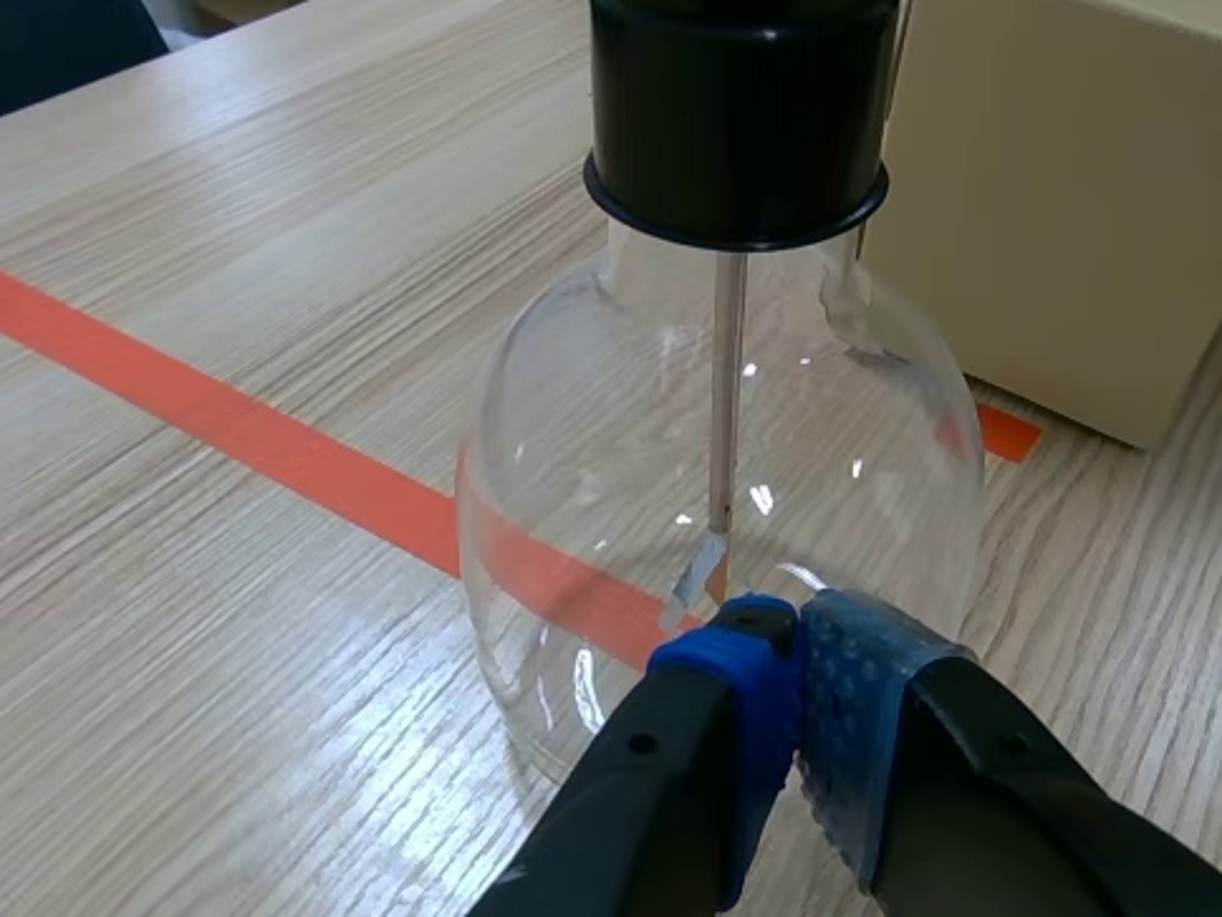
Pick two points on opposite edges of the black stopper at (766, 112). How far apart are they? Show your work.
Real size: about 3.5 cm
Edge pixels: (594, 112), (887, 112)
Size in pixels = 887 - 594 = 293 px
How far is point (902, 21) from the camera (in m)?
0.24
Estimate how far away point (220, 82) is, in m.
0.39
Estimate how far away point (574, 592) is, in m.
0.14
